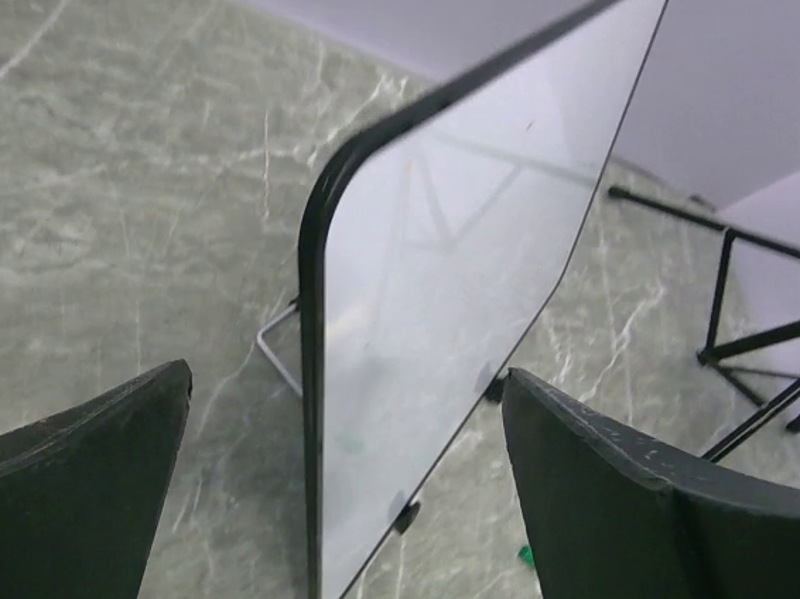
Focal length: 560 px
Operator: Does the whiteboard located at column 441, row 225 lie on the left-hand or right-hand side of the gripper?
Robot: Right
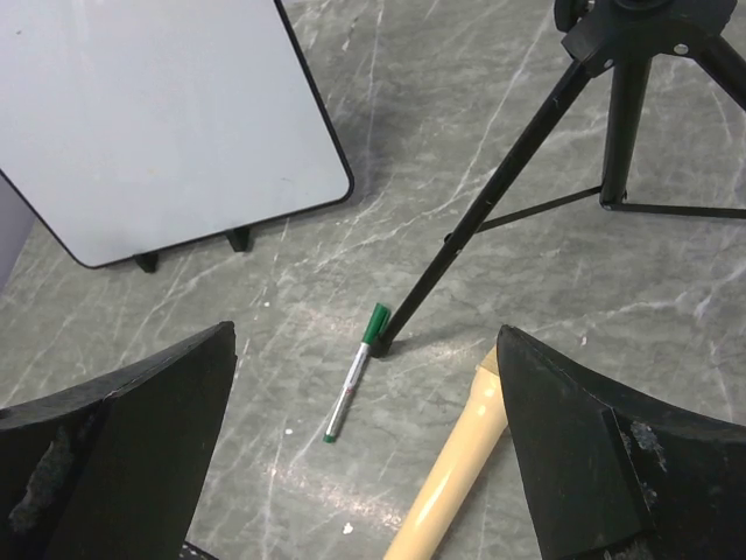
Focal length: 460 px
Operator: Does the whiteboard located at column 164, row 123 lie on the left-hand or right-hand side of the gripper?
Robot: Left
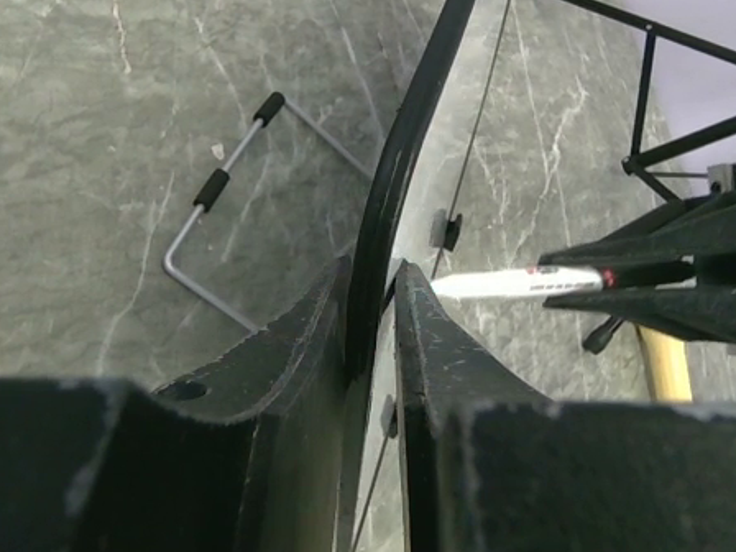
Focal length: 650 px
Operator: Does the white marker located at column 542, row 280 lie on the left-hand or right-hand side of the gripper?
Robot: Right
